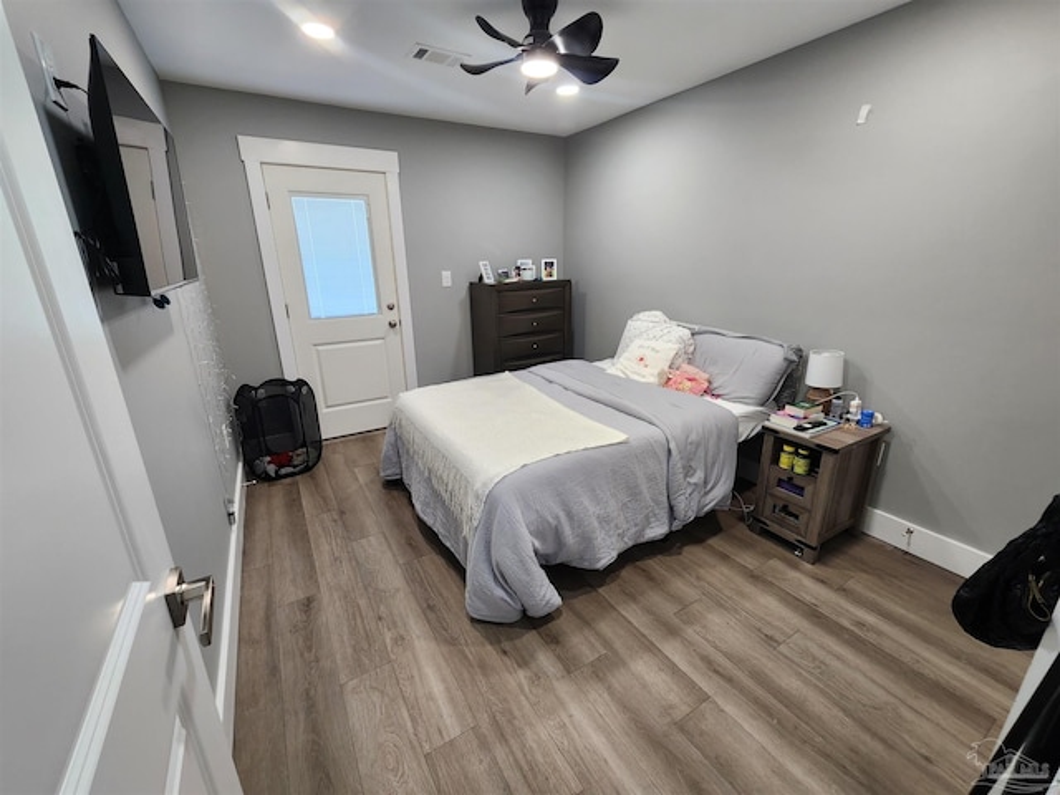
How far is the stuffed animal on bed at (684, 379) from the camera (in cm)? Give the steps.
Endpoints: (663, 382), (710, 394)
Actual span ≈ 30.1 cm
Span in pixels = √((710 - 663)² + (394 - 382)²) = 49 px
Focal length ≈ 460 px
Distance from the camera = focal length · actual span / span in pixels = 460 · 30.1 / 49 = 282.6 cm
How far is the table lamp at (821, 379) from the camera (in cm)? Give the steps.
Endpoints: (822, 349), (822, 402)
Actual span ≈ 26.7 cm
Span in pixels = 402 - 349 = 53 px
Distance from the camera = focal length · actual span / span in pixels = 460 · 26.7 / 53 = 231.7 cm
